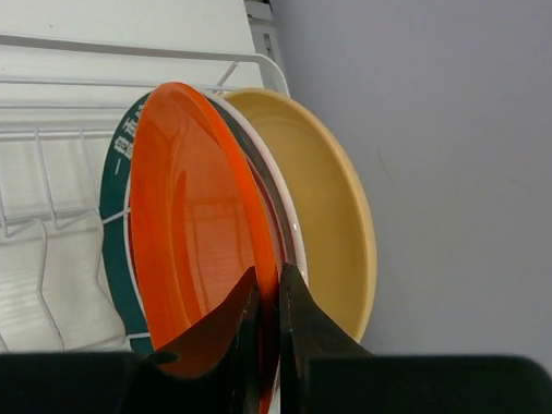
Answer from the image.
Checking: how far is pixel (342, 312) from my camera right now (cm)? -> 22.5
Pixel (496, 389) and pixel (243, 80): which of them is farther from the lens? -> pixel (243, 80)
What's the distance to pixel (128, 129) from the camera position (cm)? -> 28.2
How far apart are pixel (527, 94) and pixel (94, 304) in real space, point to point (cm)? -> 36.0
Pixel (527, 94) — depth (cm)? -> 31.5
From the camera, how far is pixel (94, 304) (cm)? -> 32.5
